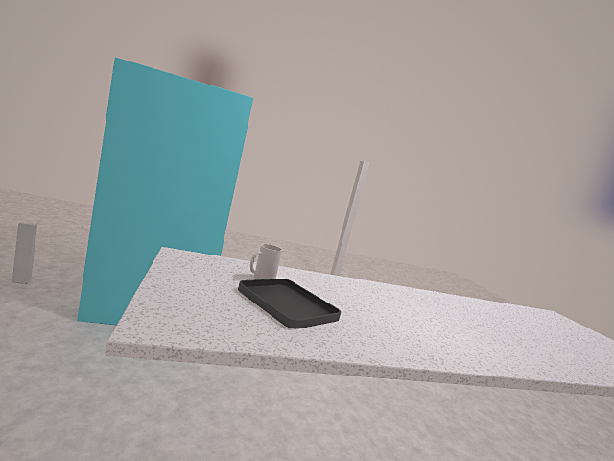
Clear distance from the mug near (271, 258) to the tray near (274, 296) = 2 cm
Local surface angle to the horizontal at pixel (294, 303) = 0 deg
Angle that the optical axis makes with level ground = 9 deg
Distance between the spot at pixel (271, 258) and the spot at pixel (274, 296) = 13 cm
